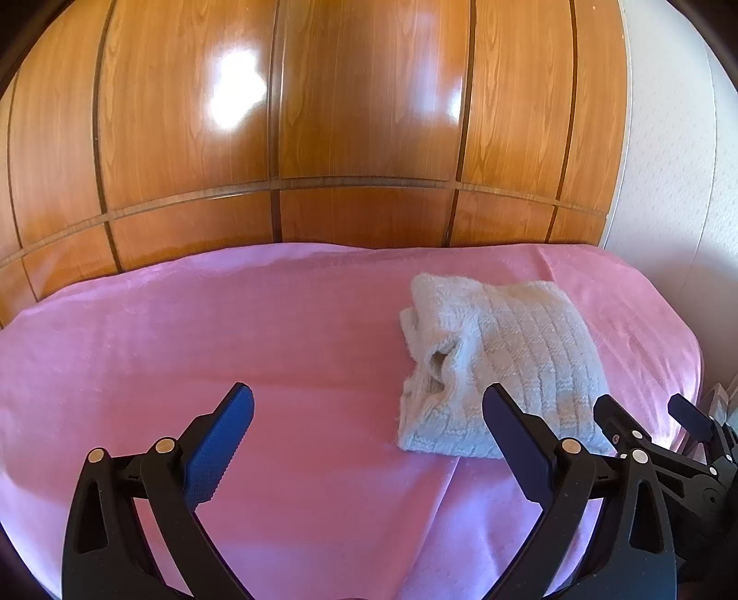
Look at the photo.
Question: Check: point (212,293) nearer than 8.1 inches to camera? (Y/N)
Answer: N

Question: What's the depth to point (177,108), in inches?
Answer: 13.2 inches

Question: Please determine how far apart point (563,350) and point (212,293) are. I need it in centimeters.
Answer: 47.9 centimeters

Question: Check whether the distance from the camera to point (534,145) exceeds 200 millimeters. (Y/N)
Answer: Y

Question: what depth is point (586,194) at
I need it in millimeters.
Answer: 648 millimeters

